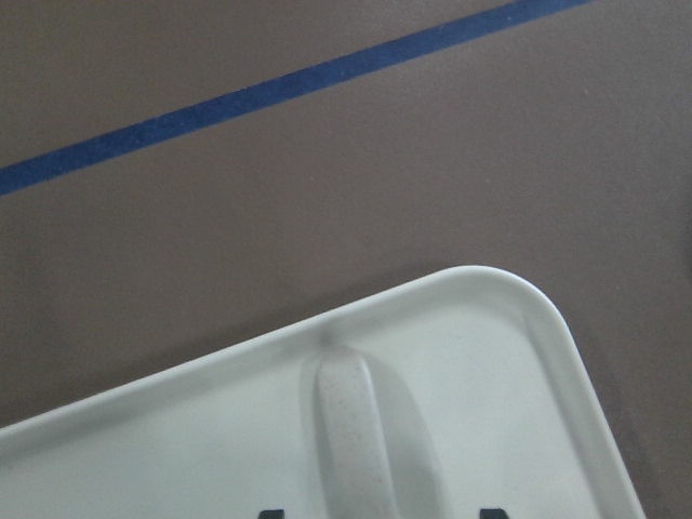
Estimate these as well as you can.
The distance between the lens and the spot at <659, 111> is 19.4 centimetres.
The estimated depth of the spot at <529, 399> from the camera is 17.4 centimetres.
As the crow flies, the spot at <455, 284> to the spot at <479, 131> is 6.1 centimetres.
